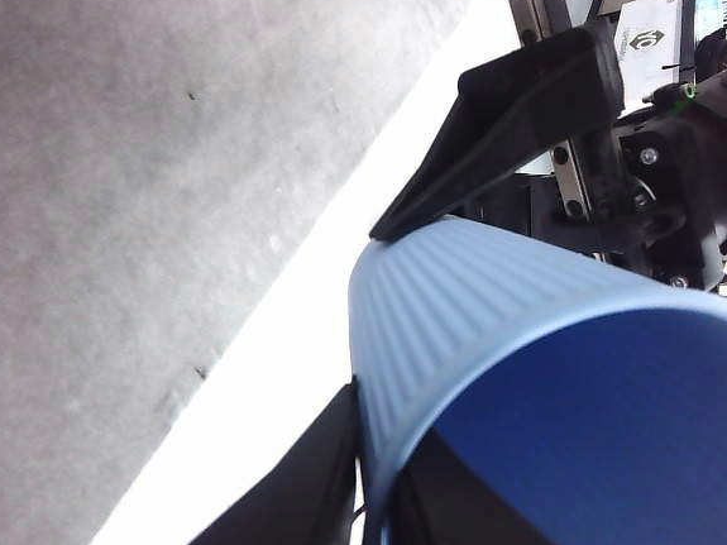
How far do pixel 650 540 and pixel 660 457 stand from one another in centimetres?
1.8

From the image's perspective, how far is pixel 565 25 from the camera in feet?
0.66

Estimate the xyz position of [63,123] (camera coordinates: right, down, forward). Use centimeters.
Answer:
(-14.1, -7.0, 27.3)

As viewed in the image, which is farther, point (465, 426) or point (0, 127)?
point (0, 127)

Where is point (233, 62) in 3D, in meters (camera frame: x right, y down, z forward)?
(-0.083, -0.134, 0.366)

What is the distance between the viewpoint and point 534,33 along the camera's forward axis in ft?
0.67

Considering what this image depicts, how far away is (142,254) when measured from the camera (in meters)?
0.30

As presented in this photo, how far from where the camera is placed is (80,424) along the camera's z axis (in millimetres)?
272

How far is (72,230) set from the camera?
273 millimetres

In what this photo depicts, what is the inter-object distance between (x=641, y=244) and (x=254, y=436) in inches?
9.94

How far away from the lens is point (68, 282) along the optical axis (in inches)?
10.64

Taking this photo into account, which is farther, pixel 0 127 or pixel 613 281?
pixel 0 127

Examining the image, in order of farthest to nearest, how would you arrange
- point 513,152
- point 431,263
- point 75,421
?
1. point 75,421
2. point 513,152
3. point 431,263

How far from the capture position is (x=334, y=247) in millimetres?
446

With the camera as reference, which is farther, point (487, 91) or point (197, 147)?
point (197, 147)

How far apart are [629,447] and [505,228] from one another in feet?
0.40

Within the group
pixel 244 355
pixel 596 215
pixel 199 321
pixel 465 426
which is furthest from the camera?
pixel 244 355

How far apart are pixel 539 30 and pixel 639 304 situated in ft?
0.48

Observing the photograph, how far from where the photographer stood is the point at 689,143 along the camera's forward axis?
8.47 inches

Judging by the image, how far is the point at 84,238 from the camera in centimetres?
27.8

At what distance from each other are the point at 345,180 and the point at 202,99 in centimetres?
14.8

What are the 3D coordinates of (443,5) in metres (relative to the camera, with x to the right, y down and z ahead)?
(0.089, -0.300, 0.642)

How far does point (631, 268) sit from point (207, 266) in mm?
228
